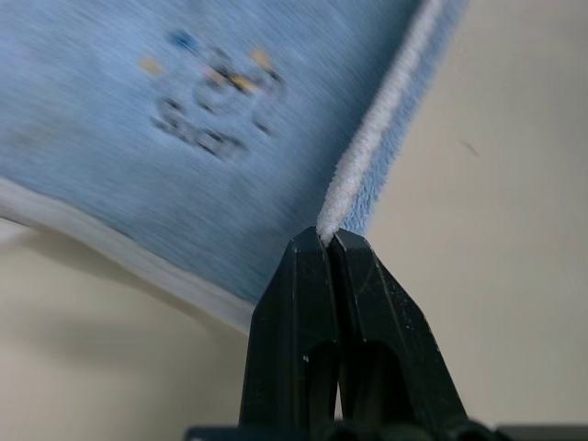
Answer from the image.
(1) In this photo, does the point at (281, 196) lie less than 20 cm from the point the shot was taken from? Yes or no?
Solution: Yes
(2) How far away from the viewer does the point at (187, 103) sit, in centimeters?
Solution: 13.3 cm
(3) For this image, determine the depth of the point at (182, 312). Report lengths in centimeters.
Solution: 11.9 cm
